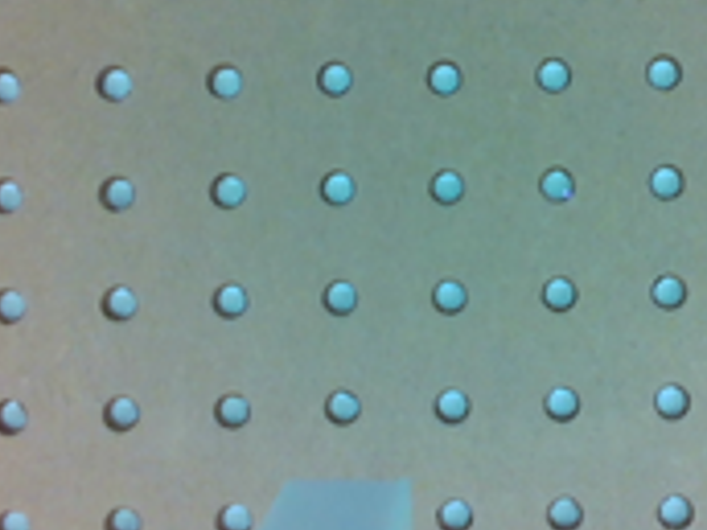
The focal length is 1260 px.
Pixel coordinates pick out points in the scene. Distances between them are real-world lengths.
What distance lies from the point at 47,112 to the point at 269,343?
0.239 ft

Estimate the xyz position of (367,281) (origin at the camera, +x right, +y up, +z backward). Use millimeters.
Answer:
(3, -4, -289)

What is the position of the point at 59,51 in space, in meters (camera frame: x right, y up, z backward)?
(-0.067, 0.049, -0.294)

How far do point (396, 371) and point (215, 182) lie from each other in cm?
6.0

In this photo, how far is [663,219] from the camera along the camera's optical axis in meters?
0.28

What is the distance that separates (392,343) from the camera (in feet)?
0.95

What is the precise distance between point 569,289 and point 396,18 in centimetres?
7.4

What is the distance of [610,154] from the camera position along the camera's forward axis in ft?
0.93

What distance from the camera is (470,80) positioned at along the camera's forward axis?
285 mm

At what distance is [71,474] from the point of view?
299 mm

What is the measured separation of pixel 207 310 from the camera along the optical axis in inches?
11.56

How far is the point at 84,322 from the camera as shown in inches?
11.67

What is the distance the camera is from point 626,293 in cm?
28.3

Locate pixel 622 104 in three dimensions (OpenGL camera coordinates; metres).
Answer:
(0.061, 0.036, -0.281)

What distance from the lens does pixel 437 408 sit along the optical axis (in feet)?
0.95

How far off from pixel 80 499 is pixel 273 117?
0.10 metres

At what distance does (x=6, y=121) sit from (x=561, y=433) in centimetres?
14.5

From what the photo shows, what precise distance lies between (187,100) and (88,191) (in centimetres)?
3.0
